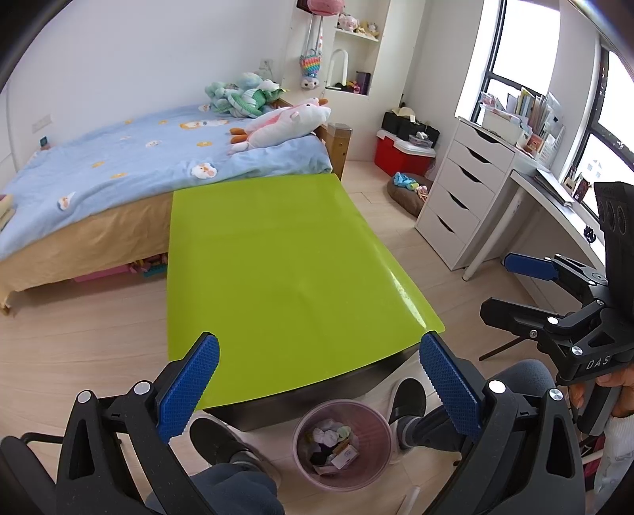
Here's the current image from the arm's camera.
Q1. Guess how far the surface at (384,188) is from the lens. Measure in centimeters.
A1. 160.4 cm.

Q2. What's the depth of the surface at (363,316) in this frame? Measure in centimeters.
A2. 40.3 cm.

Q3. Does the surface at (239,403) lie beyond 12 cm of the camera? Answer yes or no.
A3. Yes.

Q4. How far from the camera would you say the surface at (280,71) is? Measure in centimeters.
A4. 119.7 cm.

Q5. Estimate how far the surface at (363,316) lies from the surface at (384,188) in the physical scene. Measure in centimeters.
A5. 141.3 cm.

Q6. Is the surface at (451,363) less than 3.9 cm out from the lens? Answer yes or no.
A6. No.

